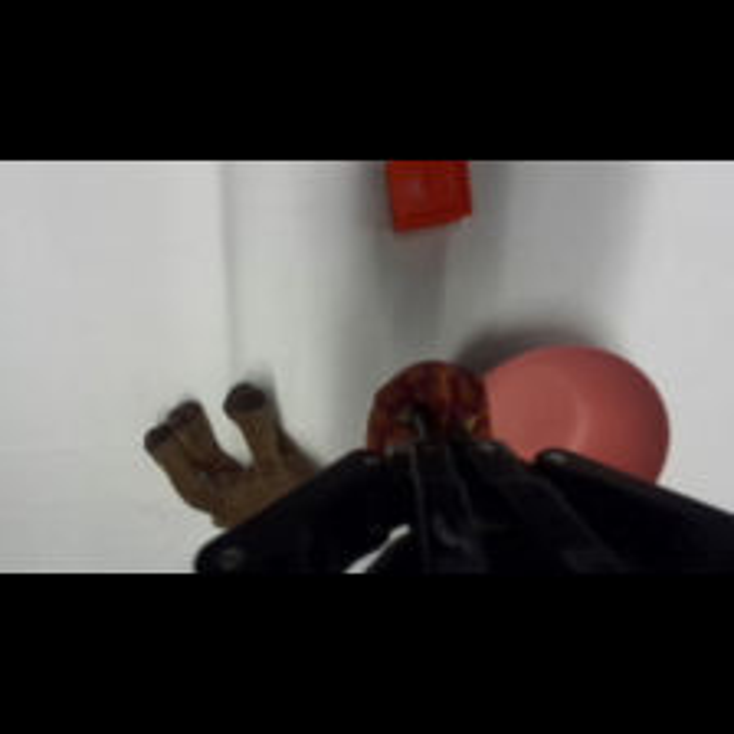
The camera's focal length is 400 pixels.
| bowl position in the image | column 575, row 411 |
| lens-to-point column 4, row 447 distance | 40.4 centimetres |
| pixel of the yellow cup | not visible |
| point column 558, row 368 camera depth | 34.5 centimetres |
